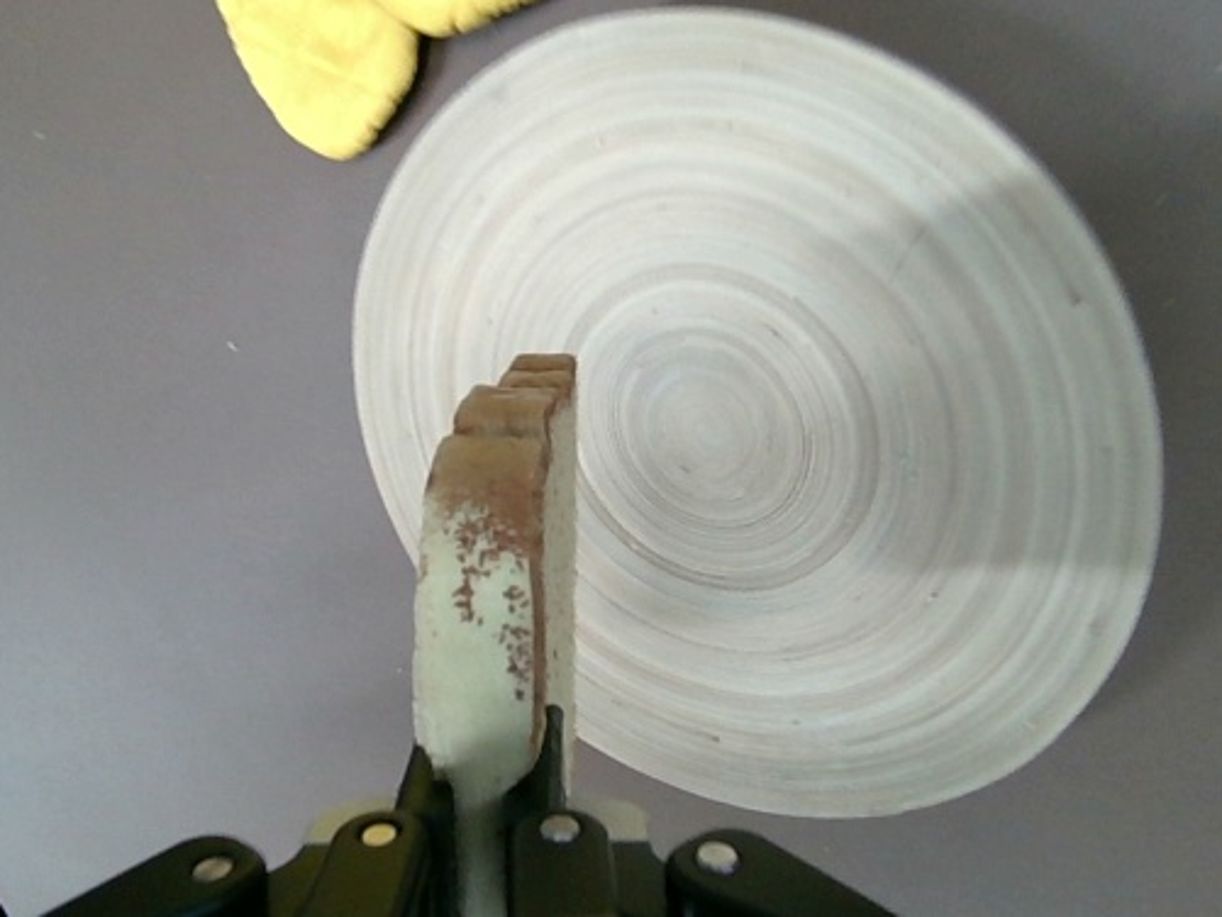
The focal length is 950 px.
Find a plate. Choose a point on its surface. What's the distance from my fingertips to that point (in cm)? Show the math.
Where the fingertips would meet: at (492, 757), depth: about 16.4 cm
Plate: at (871, 457), depth: about 32.4 cm
Forward = object depth - fingertip depth = 32.4 - 16.4 = 16.0 cm
Right of the fingertips: about 12.0 cm
Down from the fingertips: about -4.5 cm
Total distance = sqrt(forward^2 + right^2 + down^2) = sqrt(16.0^2 + 12.0^2 + (-4.5)^2) = 20.5 cm
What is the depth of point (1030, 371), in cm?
27.8
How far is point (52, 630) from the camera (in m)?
0.789
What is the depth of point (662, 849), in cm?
48.0
